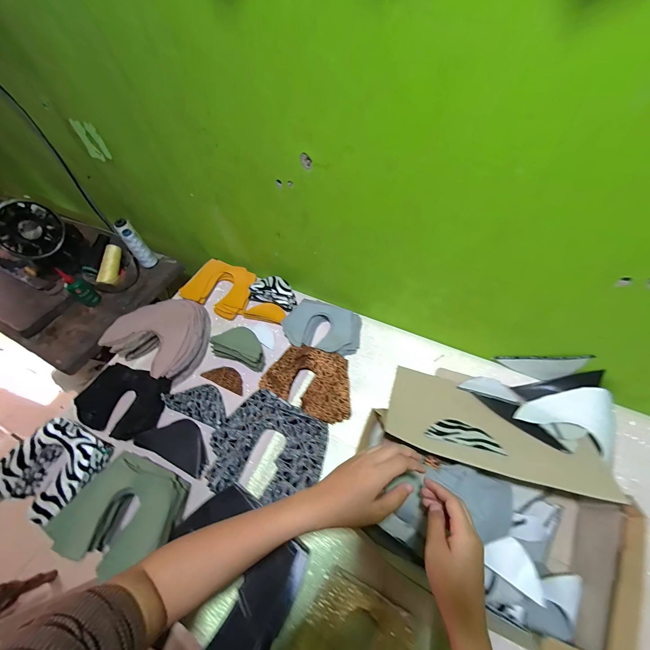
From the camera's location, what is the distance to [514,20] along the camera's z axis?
24.8cm

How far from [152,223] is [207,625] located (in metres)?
0.874

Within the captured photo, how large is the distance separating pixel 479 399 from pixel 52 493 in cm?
75.5

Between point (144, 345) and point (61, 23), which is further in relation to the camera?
point (144, 345)

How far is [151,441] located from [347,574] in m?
0.404

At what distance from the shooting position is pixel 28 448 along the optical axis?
0.504 metres

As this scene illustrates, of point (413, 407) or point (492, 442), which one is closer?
point (492, 442)

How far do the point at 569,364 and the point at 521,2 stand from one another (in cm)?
49.8

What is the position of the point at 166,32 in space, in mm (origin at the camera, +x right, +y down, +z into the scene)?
(-214, -394, 388)

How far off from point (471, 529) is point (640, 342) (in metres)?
0.377

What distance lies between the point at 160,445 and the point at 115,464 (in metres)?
0.070

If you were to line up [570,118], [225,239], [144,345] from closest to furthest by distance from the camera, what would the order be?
[570,118] → [144,345] → [225,239]

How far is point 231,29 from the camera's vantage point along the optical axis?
0.359 metres

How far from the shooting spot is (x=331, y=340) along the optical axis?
62.4 centimetres

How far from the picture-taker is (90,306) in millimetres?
753

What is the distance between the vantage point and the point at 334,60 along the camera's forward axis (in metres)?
0.333

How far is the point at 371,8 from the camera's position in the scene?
0.286m

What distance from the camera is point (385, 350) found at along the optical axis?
634 mm

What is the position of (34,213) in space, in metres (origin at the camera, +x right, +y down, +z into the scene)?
(-0.693, -0.266, 0.687)

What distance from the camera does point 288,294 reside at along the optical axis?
0.669 m

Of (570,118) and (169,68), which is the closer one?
(570,118)

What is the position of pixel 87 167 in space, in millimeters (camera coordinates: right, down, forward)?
(-608, -403, 736)

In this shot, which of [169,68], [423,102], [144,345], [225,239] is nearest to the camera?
[423,102]
